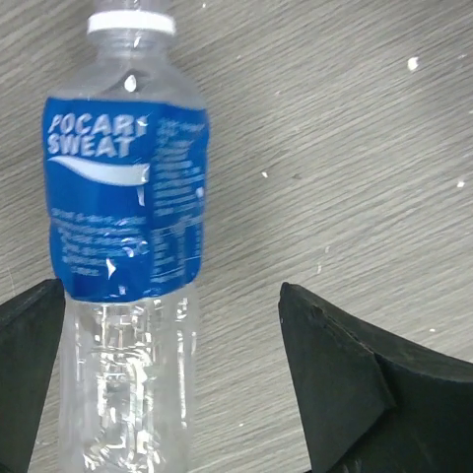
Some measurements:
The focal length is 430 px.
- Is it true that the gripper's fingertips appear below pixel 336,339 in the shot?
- No
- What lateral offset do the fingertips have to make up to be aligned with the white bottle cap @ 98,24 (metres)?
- Left: 0.027 metres
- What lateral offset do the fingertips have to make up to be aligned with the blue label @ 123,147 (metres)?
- Left: 0.013 metres
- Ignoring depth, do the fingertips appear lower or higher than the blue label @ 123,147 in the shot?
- Lower
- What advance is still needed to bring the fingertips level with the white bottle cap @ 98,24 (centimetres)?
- 8.5 centimetres
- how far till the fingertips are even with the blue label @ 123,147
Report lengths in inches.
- 1.0 inches
